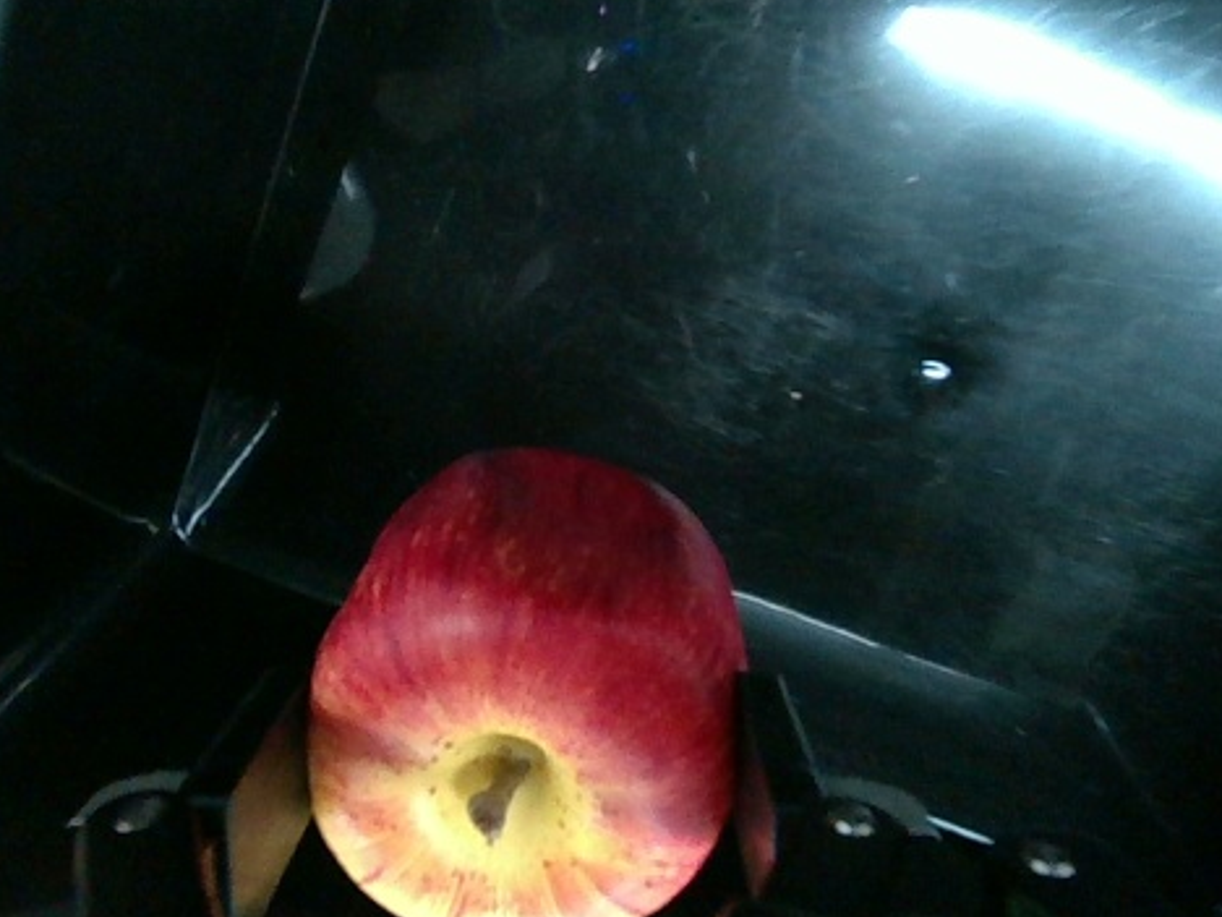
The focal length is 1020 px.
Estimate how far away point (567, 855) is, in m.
0.137
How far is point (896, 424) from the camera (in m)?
0.227
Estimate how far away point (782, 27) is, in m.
0.199
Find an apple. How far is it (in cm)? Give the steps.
Position in the image: (533, 651)
Opposite edges: (311, 683), (733, 716)
Span in pixels = sqrt((733 - 311)^2 + (716 - 683)^2) = 423 px
Real span: about 5.8 cm
Distance = focal length * real span / span in pixels = 1020 * 5.8 / 423 = 14.0 cm
